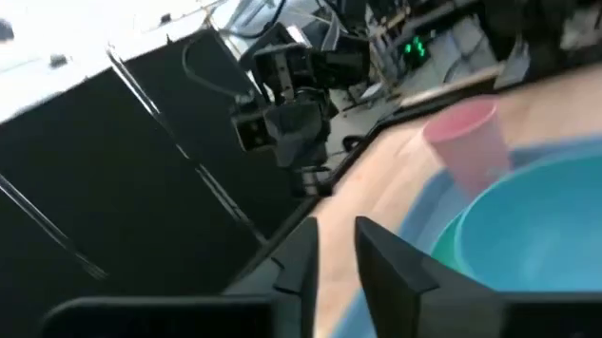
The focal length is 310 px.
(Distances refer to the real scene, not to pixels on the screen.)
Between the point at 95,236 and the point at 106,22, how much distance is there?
2.120 meters

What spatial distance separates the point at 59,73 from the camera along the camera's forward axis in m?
2.598

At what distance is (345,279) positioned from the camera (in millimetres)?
397

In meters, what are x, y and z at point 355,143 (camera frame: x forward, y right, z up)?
(0.788, 0.138, 0.064)

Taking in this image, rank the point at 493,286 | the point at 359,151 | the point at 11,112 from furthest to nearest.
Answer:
the point at 11,112
the point at 359,151
the point at 493,286

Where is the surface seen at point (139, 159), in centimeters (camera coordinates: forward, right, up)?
(195.2, -102.5, 5.6)

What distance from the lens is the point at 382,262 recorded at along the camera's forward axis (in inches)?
2.98

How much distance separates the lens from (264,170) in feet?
8.253

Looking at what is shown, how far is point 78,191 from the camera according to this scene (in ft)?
5.799

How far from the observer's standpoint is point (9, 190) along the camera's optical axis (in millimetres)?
1628

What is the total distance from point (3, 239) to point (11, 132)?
567 millimetres

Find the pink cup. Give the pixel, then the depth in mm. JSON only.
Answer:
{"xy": [468, 141], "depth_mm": 321}

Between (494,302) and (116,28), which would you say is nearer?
(494,302)

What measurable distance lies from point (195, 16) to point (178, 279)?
108.13 inches

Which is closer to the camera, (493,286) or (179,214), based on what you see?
(493,286)

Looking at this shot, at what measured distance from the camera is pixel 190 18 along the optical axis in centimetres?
331.3

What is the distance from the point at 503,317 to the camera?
0.036 meters

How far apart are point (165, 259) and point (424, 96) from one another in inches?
74.15
